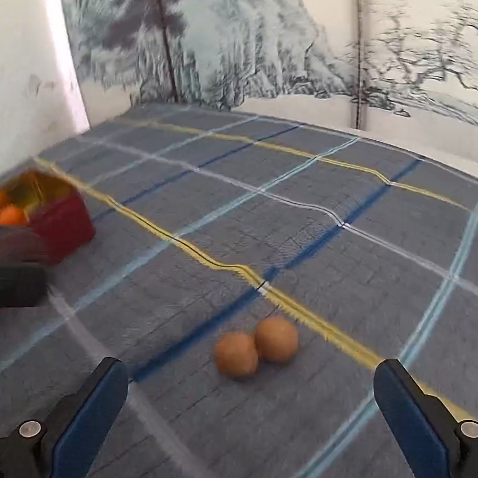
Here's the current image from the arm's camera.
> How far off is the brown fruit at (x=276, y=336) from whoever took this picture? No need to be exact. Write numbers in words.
Seventeen centimetres.
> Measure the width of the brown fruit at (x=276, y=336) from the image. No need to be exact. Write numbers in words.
Two centimetres.
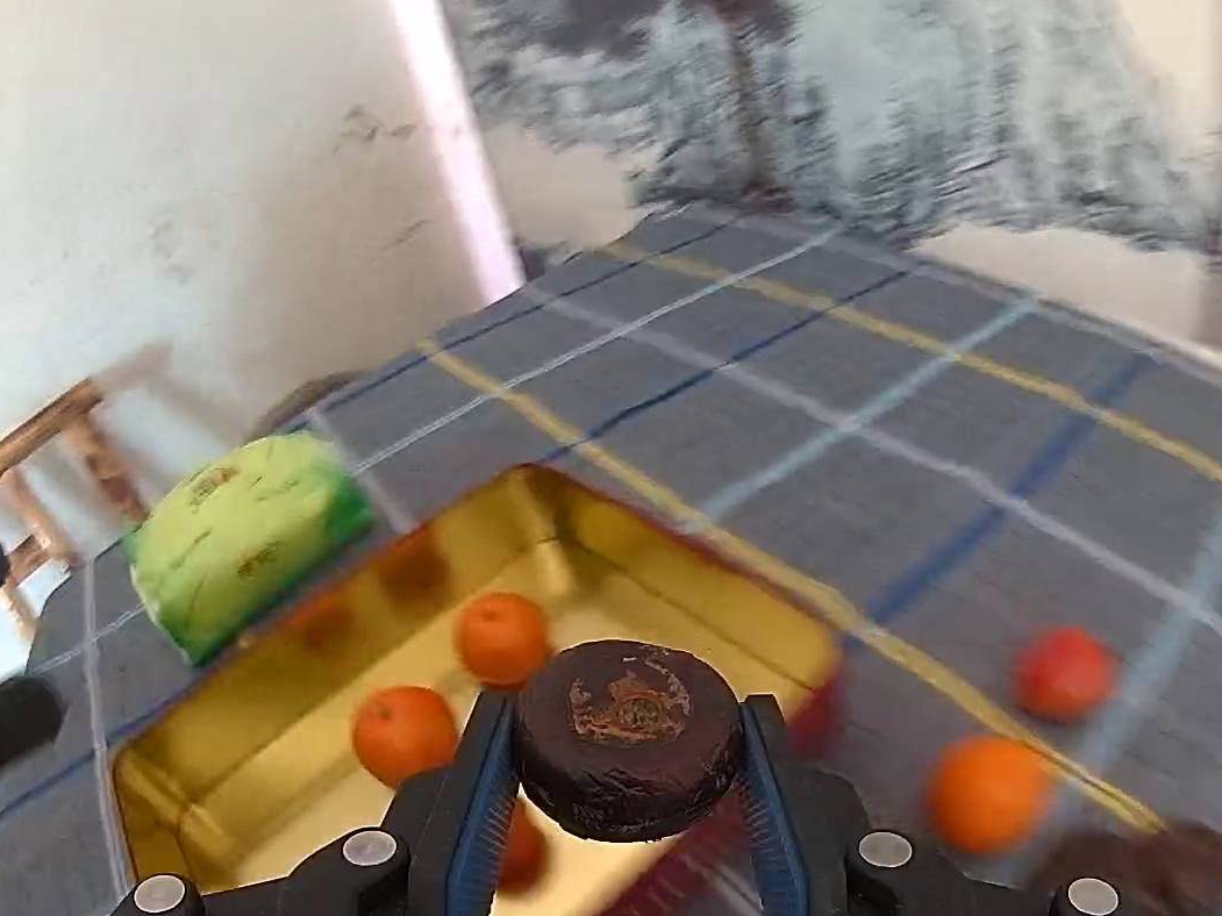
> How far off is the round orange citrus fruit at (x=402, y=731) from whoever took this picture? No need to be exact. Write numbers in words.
Twenty-four centimetres.
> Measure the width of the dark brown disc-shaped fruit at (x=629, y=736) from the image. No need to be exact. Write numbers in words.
Four centimetres.
